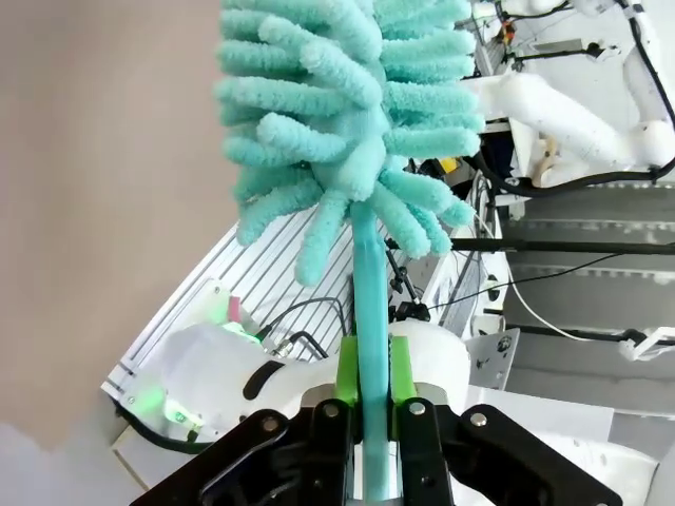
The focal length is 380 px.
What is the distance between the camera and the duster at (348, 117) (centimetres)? 10.9 cm
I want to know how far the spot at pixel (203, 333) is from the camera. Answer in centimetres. 52.0 cm
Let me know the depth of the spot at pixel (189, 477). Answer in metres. 0.086 m
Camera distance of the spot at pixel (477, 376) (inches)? 39.0 in
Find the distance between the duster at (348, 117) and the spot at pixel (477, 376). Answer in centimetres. 103.0 cm
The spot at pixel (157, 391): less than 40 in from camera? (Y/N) Y
